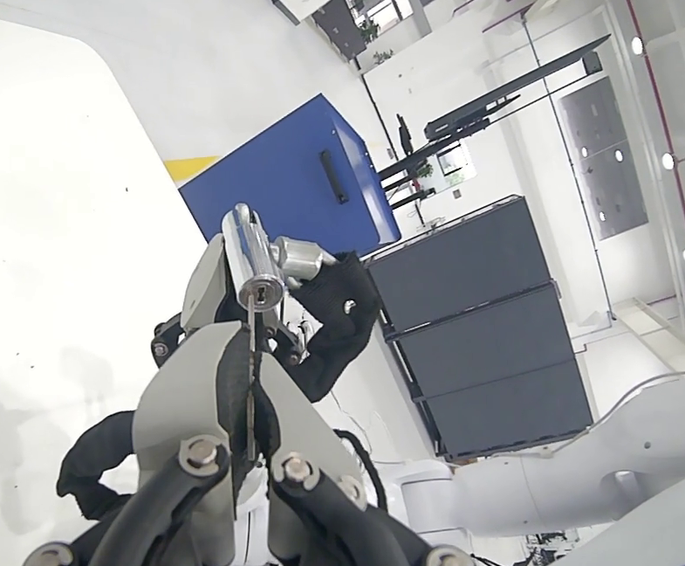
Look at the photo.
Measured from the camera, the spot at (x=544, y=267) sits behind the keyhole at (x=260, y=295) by 3.67 metres.
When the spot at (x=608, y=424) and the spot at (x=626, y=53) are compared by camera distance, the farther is the spot at (x=626, y=53).
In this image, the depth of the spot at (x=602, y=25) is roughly 6.13 metres.
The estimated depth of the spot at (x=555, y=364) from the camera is 3.96 metres.
